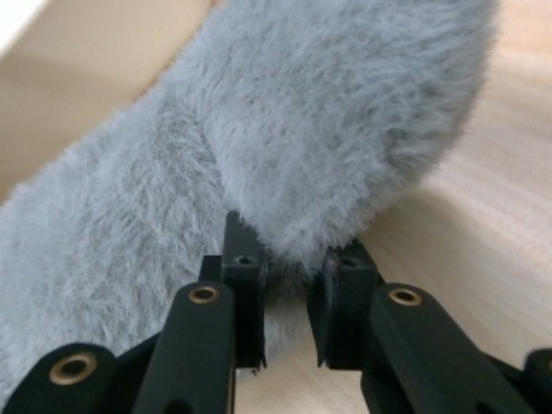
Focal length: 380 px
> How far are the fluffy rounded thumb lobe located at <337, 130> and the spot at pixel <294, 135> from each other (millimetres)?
About 11 mm, straight-line.
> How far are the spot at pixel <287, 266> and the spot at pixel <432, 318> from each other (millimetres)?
About 34 mm, straight-line.
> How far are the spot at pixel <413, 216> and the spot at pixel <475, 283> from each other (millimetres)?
About 35 mm, straight-line.
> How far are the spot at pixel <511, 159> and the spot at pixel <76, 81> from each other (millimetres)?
About 252 mm, straight-line.
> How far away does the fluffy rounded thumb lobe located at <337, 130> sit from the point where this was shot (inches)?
Approximately 3.4 in.
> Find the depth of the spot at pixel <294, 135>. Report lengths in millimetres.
Somewhere near 92 mm.
